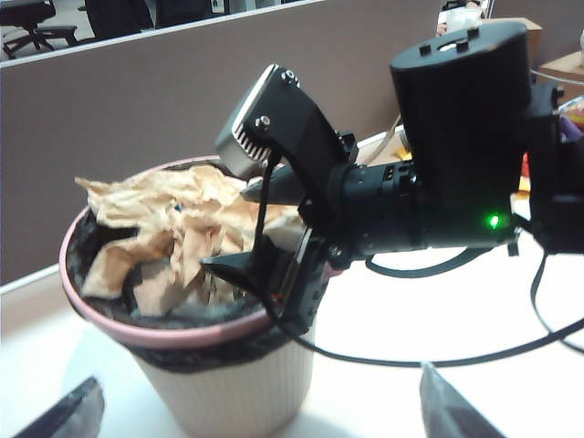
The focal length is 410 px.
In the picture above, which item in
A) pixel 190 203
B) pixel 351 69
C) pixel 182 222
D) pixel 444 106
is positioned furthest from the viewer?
pixel 351 69

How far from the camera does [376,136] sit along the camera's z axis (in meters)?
1.008

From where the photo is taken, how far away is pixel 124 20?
104.01 inches

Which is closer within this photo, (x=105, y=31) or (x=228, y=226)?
(x=228, y=226)

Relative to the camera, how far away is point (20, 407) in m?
0.530

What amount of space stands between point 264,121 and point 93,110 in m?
0.482

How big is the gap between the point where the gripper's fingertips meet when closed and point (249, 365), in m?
0.280

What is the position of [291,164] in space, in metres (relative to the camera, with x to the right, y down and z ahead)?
(-0.005, -0.032, 0.236)

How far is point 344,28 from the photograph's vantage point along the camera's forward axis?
78.4 centimetres

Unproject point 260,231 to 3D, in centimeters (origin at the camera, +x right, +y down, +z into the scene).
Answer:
(-2.8, 0.8, 29.9)

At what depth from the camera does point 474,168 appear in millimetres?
198

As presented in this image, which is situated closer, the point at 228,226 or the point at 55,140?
the point at 228,226

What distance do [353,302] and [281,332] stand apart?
0.346m

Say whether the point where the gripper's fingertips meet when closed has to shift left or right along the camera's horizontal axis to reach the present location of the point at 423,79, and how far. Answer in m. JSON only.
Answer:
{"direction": "right", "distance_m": 0.064}

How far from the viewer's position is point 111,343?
600mm

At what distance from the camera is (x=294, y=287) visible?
0.806 feet

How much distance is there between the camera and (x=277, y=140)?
22.3 centimetres

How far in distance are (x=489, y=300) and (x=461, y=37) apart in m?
0.528

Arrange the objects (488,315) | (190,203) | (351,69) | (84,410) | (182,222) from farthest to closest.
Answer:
(351,69) → (488,315) → (190,203) → (182,222) → (84,410)

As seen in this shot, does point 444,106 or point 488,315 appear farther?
point 488,315

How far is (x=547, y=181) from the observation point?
0.639ft

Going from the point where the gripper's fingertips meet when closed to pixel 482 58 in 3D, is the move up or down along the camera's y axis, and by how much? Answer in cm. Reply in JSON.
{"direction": "up", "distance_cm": 10.4}

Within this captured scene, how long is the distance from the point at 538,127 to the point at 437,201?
0.198ft

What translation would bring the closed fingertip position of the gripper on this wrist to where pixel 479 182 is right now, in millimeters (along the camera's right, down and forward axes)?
(97, -56, 108)

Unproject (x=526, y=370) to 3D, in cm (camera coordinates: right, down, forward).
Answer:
(29.4, 19.6, 54.1)

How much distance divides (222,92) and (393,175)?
528 mm

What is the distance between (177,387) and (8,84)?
1.435ft
